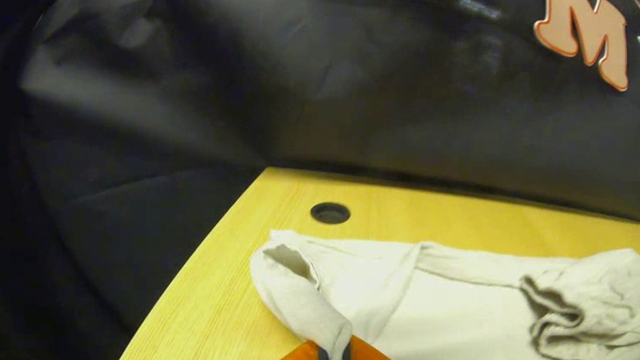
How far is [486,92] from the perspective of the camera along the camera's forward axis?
31.8 cm

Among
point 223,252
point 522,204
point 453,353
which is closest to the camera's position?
point 453,353

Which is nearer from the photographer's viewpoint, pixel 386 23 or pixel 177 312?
pixel 177 312

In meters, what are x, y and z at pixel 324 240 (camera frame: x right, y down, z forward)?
(0.005, 0.073, 0.287)

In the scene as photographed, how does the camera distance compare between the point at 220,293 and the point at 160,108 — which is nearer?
the point at 220,293

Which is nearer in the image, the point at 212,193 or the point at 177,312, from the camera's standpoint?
the point at 177,312

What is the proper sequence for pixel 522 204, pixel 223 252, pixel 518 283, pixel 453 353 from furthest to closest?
1. pixel 522 204
2. pixel 223 252
3. pixel 518 283
4. pixel 453 353

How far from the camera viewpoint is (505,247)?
284 mm

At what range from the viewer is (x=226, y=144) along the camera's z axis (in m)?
0.432

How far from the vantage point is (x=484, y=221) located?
0.339 meters

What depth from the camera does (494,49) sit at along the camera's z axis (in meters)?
0.282

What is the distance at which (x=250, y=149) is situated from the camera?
1.467ft

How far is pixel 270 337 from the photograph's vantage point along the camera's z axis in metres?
0.183

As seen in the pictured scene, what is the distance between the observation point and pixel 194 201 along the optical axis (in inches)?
17.80

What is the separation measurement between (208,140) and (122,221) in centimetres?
23.6

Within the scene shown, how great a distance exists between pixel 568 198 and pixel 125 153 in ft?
2.678

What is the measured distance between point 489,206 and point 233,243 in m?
0.383

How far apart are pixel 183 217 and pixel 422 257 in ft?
1.339

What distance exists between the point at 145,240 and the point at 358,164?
41.8 cm

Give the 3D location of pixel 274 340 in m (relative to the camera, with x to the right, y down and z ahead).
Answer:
(-0.039, 0.143, 0.180)

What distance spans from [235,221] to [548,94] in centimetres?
51.0

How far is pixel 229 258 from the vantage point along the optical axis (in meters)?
0.275

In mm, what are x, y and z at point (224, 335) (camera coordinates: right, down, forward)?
(-82, 142, 181)
